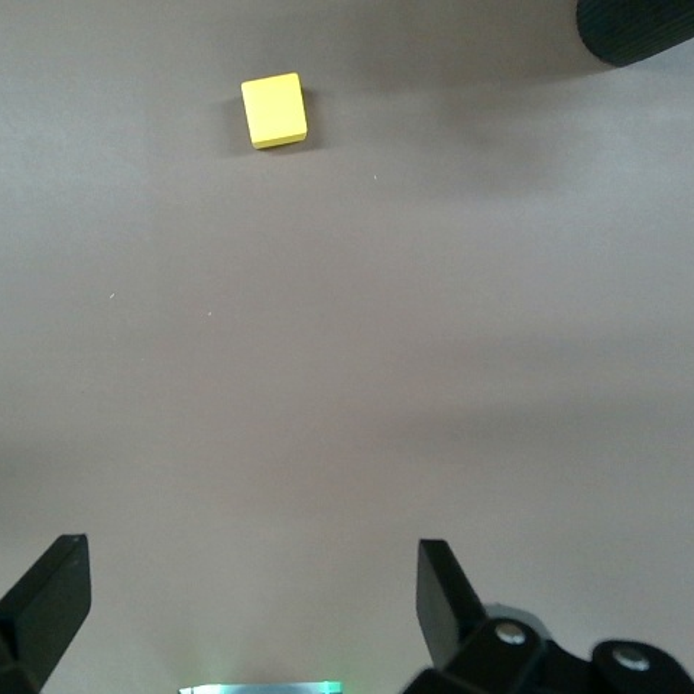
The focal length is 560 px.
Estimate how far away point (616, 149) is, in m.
0.536
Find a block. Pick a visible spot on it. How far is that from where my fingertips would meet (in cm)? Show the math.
Where the fingertips would meet: pixel (258, 552), depth ≈ 16.4 cm
Block: pixel (275, 112), depth ≈ 47.8 cm
Forward = object depth - fingertip depth = 47.8 - 16.4 = 31.4 cm
Right of the fingertips ≈ -0.7 cm
Down from the fingertips ≈ -26.3 cm
Total distance = sqrt(forward^2 + right^2 + down^2) = sqrt(31.4^2 + (-0.7)^2 + (-26.3)^2) = 41.0 cm
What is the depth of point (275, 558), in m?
0.630
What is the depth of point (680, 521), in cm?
62.6
